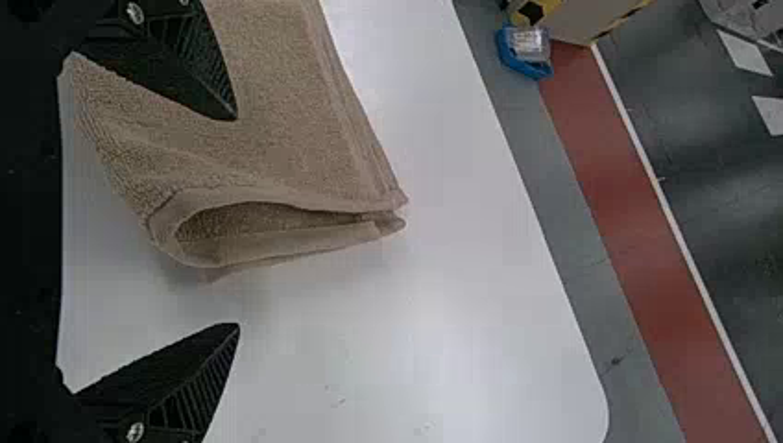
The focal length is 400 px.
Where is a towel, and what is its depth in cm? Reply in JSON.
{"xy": [259, 215], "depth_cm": 26.7}
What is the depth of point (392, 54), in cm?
39.8
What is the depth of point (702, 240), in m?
2.713
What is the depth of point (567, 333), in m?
0.403
